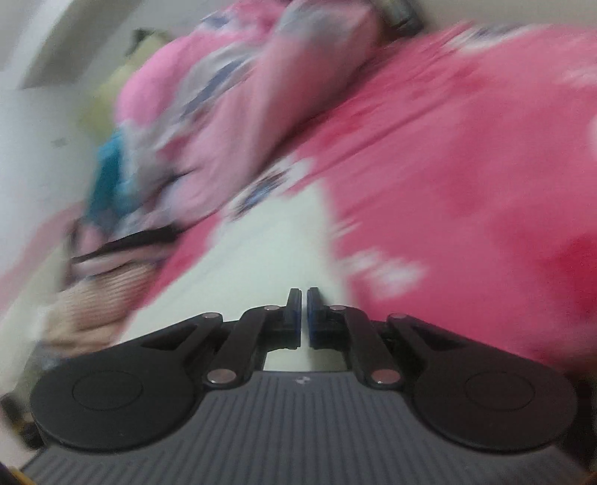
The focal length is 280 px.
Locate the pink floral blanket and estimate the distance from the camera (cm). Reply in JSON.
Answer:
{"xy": [466, 187], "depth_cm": 17.2}

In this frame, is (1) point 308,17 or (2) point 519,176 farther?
(1) point 308,17

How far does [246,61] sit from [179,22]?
7.692ft

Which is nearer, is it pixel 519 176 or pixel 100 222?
pixel 519 176

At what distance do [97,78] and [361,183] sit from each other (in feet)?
11.015

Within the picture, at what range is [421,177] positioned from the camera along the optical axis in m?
0.215

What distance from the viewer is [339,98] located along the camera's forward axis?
627mm

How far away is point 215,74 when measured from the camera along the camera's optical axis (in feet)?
2.086

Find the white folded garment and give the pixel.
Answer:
[261, 269]

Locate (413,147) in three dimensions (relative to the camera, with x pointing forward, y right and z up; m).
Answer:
(0.261, 0.112, 0.086)

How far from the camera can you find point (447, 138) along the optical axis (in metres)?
0.232

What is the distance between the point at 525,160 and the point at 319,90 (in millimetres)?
514

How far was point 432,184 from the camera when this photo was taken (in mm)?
199

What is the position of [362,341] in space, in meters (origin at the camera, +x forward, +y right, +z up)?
(0.072, 0.016, -0.031)

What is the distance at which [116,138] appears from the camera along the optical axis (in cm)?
84.6

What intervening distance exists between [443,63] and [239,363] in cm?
55.4

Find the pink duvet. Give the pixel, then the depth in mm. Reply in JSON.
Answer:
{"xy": [243, 112], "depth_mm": 578}

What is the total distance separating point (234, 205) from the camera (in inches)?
21.51

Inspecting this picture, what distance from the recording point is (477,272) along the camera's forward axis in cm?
12.4

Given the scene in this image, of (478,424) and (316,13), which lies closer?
(478,424)
